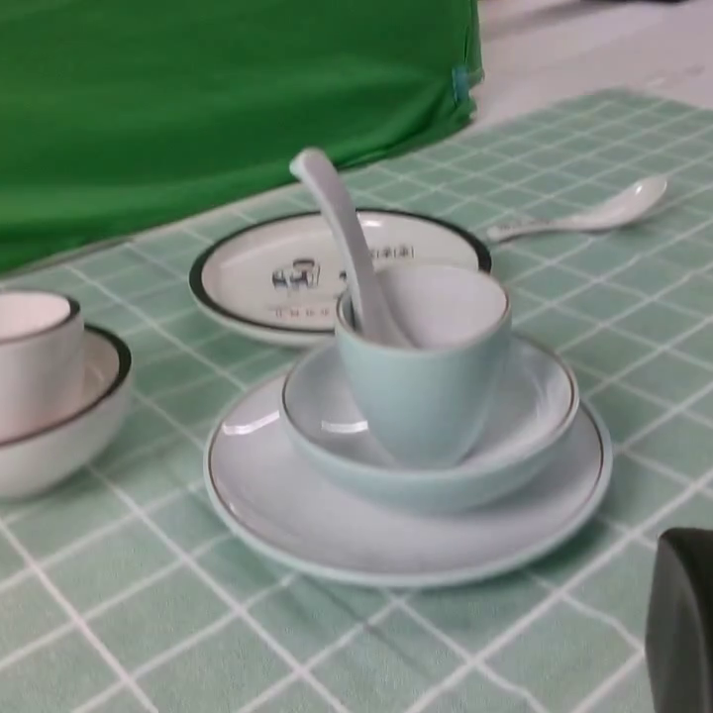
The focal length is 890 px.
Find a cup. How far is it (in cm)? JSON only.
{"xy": [423, 384], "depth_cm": 35.0}
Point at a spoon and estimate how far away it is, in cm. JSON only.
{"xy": [630, 204], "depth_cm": 64.3}
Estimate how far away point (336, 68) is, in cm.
76.3
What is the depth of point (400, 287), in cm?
39.4
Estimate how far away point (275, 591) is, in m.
0.352
